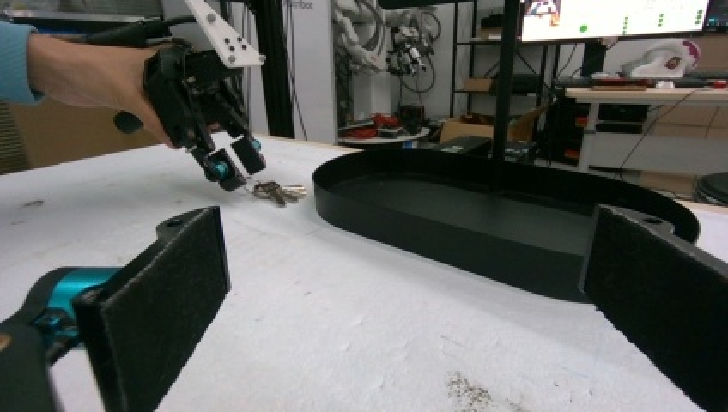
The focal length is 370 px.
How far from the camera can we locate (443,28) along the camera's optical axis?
128.93 inches

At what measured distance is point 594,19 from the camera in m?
1.39

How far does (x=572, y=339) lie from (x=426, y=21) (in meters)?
3.53

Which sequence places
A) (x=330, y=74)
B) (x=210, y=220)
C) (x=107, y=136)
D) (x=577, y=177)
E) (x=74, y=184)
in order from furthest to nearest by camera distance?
(x=330, y=74), (x=107, y=136), (x=74, y=184), (x=577, y=177), (x=210, y=220)

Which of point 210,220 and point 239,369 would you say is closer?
point 210,220

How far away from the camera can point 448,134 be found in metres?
2.62

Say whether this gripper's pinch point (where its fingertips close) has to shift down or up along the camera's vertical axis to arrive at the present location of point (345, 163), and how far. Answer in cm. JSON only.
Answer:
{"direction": "up", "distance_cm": 5.1}

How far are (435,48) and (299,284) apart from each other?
3.52 m

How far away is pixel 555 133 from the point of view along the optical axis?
8.304ft

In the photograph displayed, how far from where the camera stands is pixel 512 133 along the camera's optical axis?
7.899 ft

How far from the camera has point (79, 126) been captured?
151.0cm

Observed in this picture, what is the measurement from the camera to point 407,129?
10.400 ft

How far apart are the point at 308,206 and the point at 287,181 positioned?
0.296 ft

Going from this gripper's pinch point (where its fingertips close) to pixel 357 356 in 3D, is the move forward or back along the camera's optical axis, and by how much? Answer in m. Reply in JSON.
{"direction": "forward", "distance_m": 0.066}

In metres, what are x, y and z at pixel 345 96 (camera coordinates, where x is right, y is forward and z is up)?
(-0.148, 3.144, 0.913)

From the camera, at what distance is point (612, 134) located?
1599 millimetres

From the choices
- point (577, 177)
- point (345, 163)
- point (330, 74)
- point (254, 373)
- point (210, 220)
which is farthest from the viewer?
point (330, 74)

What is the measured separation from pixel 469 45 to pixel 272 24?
8.122 feet

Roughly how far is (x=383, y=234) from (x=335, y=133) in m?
2.49

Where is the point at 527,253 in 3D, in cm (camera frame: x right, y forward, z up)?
(9.3, 21.1, -2.7)

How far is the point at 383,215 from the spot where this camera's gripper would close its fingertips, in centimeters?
15.9

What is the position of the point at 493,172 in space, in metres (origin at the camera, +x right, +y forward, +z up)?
(0.125, 0.360, 0.032)

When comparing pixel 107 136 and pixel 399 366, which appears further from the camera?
pixel 107 136

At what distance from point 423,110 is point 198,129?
325.4 centimetres

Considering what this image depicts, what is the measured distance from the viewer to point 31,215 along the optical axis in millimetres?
361

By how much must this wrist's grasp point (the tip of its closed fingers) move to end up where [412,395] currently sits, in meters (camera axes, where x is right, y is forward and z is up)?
(0.012, 0.045, -0.074)

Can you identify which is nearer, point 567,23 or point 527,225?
point 527,225
